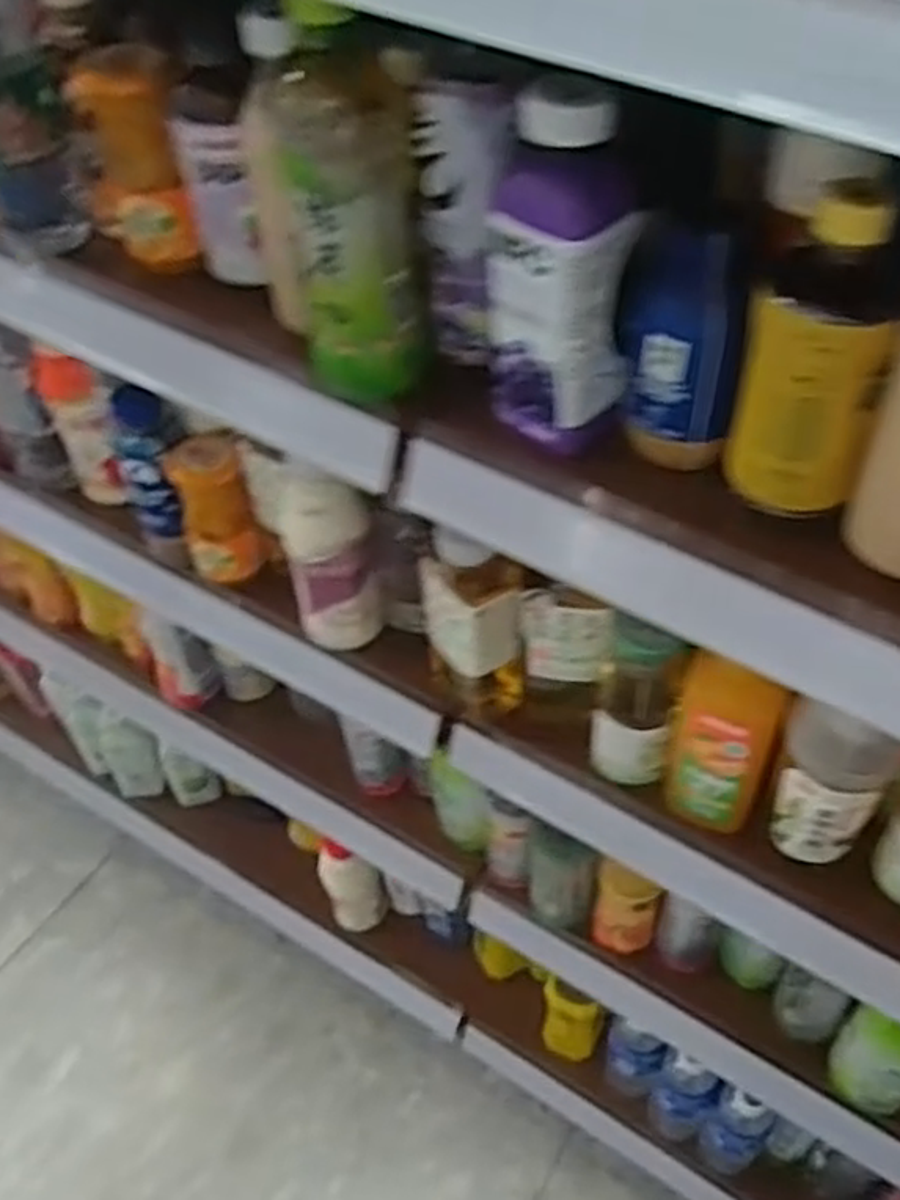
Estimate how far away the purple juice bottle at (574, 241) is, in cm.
51.3
